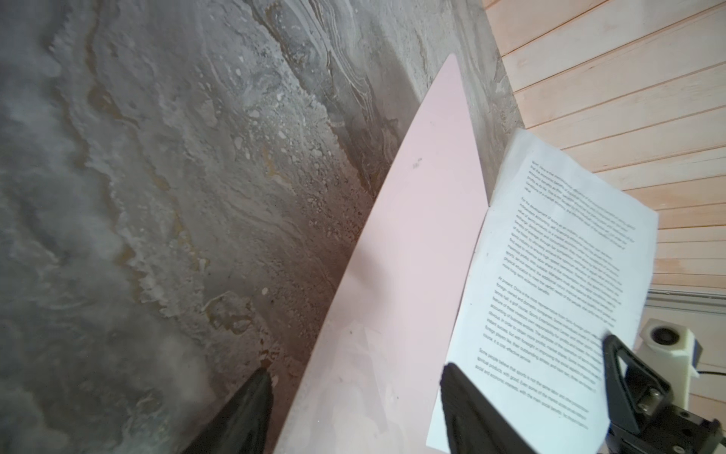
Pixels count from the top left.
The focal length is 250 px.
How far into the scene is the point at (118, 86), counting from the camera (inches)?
Its depth is about 4 inches.
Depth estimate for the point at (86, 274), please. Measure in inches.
3 inches, roughly.
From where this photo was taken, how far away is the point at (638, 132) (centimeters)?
42 centimeters.
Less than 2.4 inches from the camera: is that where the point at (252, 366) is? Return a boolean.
false
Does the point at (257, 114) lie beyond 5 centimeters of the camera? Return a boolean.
true
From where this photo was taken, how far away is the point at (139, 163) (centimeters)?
The camera is 10 centimeters from the point at (139, 163).
